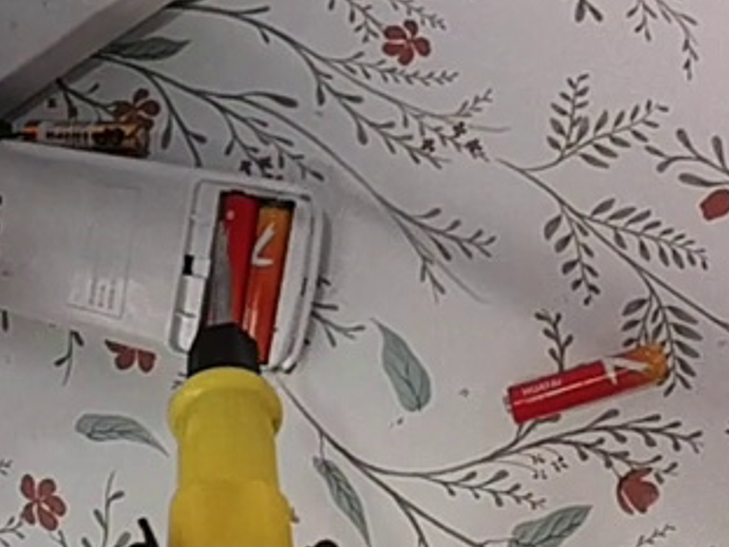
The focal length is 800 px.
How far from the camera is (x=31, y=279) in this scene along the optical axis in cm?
22.7

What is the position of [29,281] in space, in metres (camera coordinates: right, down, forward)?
(-0.101, 0.004, 0.227)

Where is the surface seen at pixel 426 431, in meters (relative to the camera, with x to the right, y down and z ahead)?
(0.018, 0.043, 0.218)

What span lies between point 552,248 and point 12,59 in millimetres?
176

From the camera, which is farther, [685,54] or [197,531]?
[685,54]

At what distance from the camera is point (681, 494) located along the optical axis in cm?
20.3

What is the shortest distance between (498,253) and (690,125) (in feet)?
0.216

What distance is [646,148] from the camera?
0.213 metres

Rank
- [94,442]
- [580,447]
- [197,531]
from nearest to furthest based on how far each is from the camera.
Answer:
[197,531]
[580,447]
[94,442]

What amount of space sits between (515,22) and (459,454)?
123mm

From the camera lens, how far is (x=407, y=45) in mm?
229

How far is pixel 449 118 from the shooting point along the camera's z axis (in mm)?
225

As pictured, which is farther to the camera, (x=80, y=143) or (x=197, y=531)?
(x=80, y=143)

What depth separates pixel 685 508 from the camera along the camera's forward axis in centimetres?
20.3

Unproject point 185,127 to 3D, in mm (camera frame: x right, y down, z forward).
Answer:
(-55, -45, 240)

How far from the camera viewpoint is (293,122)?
0.233 meters

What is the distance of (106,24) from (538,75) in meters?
0.134

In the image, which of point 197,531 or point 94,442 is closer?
point 197,531

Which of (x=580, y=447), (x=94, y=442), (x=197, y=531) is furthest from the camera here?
(x=94, y=442)

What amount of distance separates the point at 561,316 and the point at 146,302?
0.114 m

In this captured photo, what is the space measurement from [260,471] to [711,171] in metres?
0.158

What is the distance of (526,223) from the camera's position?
21.8 centimetres

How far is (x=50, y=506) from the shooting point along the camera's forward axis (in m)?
0.238
